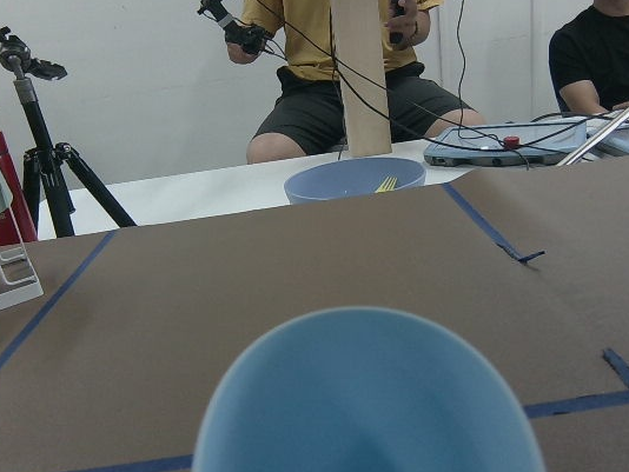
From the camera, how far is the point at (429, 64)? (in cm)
240.7
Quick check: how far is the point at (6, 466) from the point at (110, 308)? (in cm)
17.6
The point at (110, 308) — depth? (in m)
0.468
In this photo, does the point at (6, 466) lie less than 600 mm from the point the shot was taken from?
Yes.
